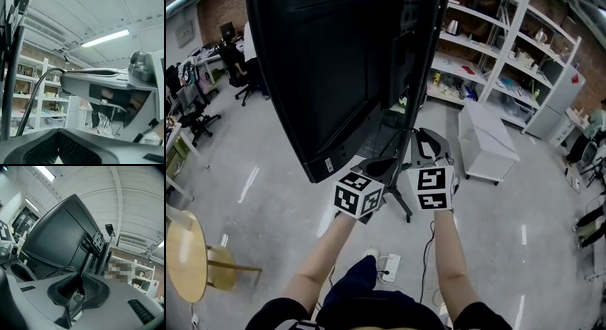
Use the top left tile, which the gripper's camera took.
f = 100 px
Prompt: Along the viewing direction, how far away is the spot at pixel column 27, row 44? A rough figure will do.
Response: Somewhere near 2.4 m.

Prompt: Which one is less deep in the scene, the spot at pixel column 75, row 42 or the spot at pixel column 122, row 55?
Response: the spot at pixel column 75, row 42

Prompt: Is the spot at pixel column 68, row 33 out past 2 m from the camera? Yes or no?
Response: Yes

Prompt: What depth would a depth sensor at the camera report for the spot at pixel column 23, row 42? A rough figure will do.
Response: About 2.3 m from the camera.

